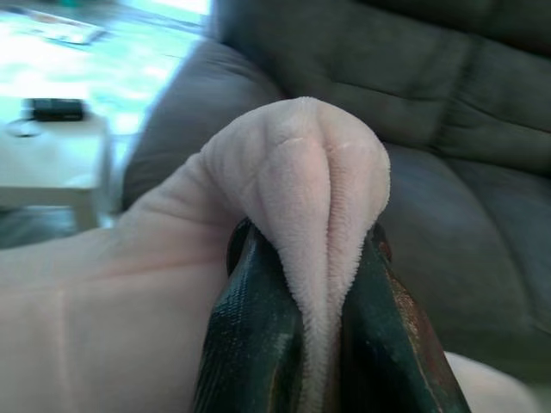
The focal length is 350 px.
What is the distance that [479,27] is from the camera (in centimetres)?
90.9

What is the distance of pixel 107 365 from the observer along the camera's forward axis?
3.71 inches

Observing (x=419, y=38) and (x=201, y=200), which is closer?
(x=201, y=200)

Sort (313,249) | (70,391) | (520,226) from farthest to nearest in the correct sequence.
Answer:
(520,226) → (70,391) → (313,249)

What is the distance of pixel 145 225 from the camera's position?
11.3 cm

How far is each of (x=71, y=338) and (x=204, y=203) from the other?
0.054 m

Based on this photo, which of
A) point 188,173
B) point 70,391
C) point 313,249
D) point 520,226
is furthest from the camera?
point 520,226

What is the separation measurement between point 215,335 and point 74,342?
0.213 feet

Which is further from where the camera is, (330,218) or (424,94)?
(424,94)

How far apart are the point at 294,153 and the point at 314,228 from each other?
0.015m

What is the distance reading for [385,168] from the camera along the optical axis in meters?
0.077

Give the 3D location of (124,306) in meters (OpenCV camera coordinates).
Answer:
(-0.046, 0.031, 0.103)

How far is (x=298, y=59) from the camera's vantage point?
33.50 inches

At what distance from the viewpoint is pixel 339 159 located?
0.068m

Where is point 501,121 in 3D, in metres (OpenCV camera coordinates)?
(0.645, -0.236, 0.994)

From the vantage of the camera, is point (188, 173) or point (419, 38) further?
point (419, 38)

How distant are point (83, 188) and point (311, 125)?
73.6 centimetres

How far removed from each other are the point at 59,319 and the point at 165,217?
0.042m

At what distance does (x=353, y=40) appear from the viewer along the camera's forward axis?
0.856 metres

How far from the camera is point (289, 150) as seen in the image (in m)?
0.066

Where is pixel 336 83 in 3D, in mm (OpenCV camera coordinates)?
(149, -305, 884)

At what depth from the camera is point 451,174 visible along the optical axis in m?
0.914

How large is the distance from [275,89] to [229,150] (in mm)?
799
